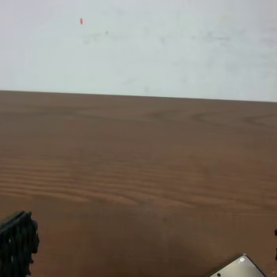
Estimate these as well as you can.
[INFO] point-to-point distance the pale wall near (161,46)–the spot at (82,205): 0.388 m
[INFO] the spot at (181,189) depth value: 0.341 m
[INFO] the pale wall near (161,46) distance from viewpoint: 0.551 m
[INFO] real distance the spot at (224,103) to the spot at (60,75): 0.396 m
